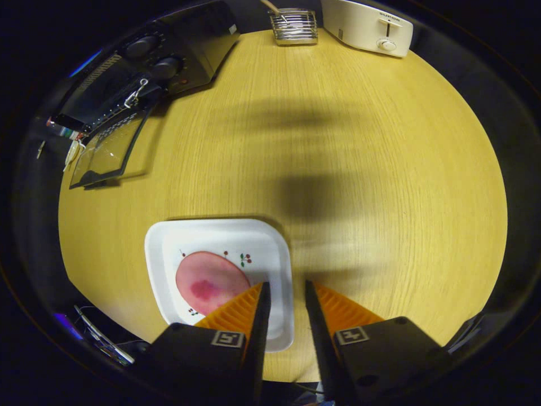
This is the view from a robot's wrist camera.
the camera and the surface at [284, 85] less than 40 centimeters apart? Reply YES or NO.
YES.
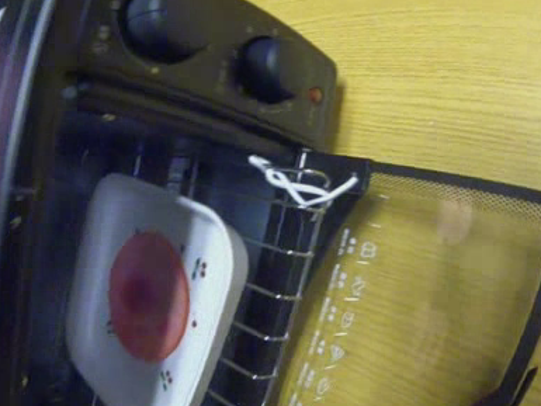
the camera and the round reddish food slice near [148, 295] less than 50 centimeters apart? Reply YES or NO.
YES.
